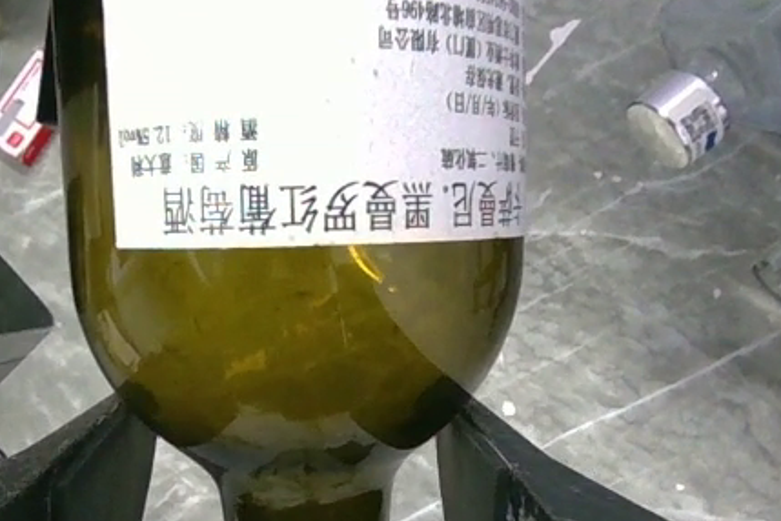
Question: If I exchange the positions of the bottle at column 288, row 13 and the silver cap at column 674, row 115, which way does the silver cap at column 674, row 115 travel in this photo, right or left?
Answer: left

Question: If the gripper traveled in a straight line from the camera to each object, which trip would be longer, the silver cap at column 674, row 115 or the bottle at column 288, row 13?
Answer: the silver cap

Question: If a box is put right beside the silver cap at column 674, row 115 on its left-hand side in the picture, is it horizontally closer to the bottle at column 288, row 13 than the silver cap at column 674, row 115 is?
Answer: yes

